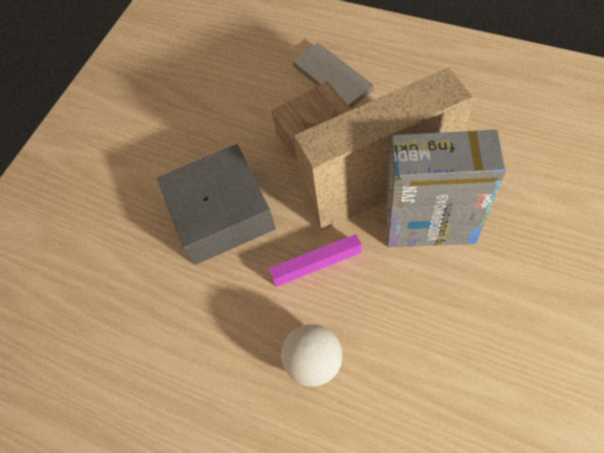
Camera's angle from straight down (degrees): 28
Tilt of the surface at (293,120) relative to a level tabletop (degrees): 0
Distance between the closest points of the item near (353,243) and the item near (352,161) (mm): 20
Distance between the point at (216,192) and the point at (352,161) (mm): 112
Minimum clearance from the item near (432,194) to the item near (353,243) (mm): 20
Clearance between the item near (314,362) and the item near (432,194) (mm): 82
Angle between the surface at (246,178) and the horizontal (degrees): 0
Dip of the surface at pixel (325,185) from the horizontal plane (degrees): 90
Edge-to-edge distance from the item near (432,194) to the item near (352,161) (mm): 8
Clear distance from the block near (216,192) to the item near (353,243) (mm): 35
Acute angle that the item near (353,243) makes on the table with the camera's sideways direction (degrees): 21
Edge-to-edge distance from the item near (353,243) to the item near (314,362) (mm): 42
